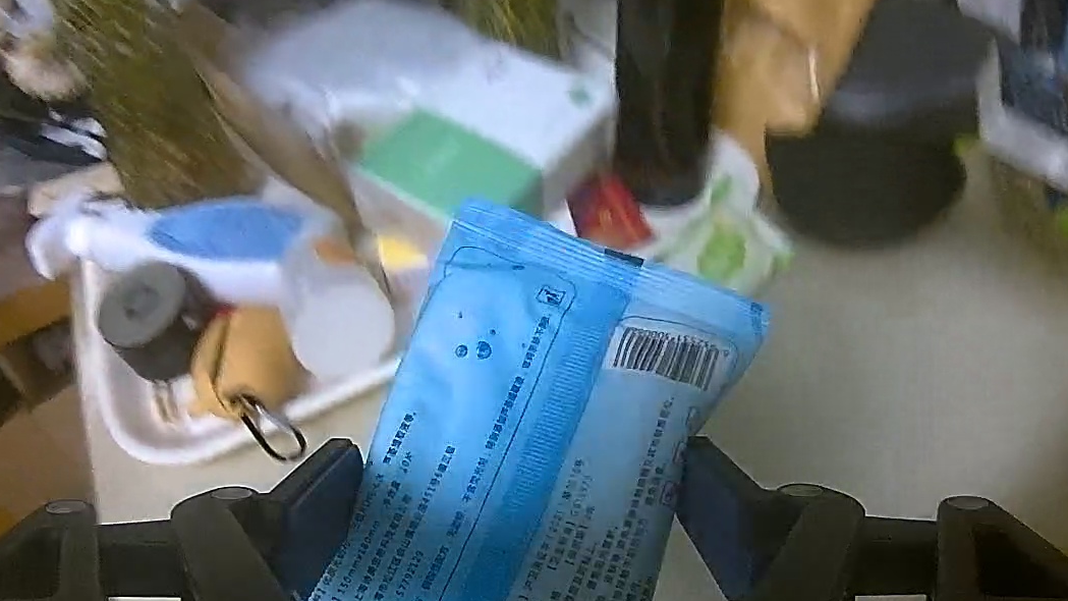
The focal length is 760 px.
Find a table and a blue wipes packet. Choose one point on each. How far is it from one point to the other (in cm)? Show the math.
Table: at (883, 377), depth ≈ 37.8 cm
Blue wipes packet: at (547, 448), depth ≈ 12.6 cm
Difference in the image plane ≈ 19.7 cm
Depth difference = 37.8 - 12.6 = 25.2 cm
Total distance = sqrt(difference in the image plane^2 + depth difference^2) = sqrt(19.7^2 + 25.2^2) = 32.0 cm
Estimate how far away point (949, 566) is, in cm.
7.2
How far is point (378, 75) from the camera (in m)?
0.458
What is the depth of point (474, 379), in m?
0.130
